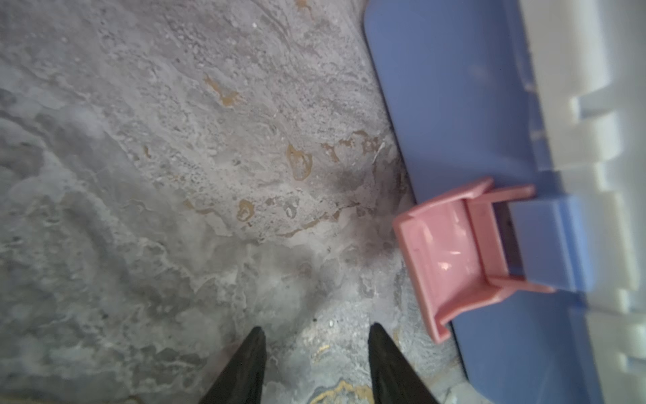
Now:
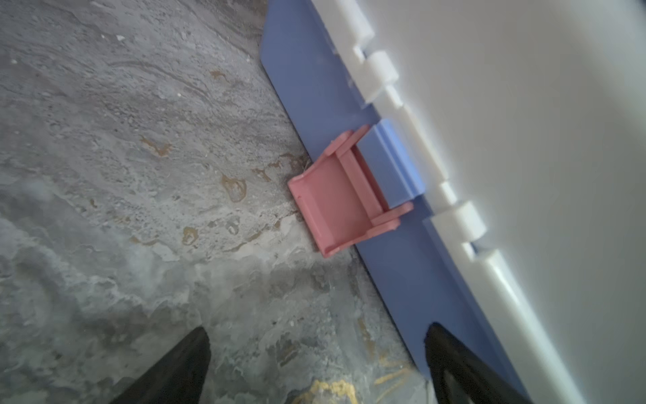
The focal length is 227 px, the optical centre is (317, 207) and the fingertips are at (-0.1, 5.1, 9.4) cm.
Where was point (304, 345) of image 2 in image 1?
[339, 346]
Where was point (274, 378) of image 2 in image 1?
[305, 372]
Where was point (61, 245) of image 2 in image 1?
[110, 196]
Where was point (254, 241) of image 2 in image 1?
[310, 230]
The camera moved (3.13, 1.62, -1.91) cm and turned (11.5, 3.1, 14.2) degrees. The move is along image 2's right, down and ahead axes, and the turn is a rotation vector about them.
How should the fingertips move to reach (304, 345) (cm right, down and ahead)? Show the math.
Same point in image 1: (339, 346)
Lens distortion: small
Without the rotation = (339, 346) rotated by (-11.5, -3.1, -14.2) degrees = (374, 406)
Disparity in x = 374 - 304 = 70 px
Pixels from centre = 374 - 317 = 57 px
Depth = (focal length * move right - pixels from centre * move ahead) / disparity = (227 * 3.13 - 57 * (-1.91)) / 70 = (710.51 - (-108.87)) / 70 = 819.38 / 70 = 11.7 cm
Right of the camera ~ -0.6 cm
Down from the camera ~ 6.6 cm
From the fingertips = (right, down, depth) - fingertips = (-0.6, 6.6, 11.7) - (-0.1, 5.1, 9.4) = (-0.5, 1.5, 2.3) cm
Would closing now pinch that exact spot? no
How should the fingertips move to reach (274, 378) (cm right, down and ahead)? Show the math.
Same point in image 1: (305, 372)
Lens distortion: small
Without the rotation = (305, 372) rotated by (-11.5, -3.1, -14.2) degrees = (344, 453)
Disparity in y = 453 - 378 = 75 px
Pixels from centre = 453 - 207 = 246 px
Depth = (focal length * move down - pixels from centre * move ahead) / disparity = (227 * 1.62 - 246 * (-1.91)) / 75 = (367.74 - (-469.86)) / 75 = 837.6 / 75 = 11.2 cm
Right of the camera ~ -2.1 cm
Down from the camera ~ 7.8 cm
From the fingertips = (right, down, depth) - fingertips = (-2.1, 7.8, 11.2) - (-0.1, 5.1, 9.4) = (-2.0, 2.7, 1.8) cm
Would closing now pinch that exact spot? no
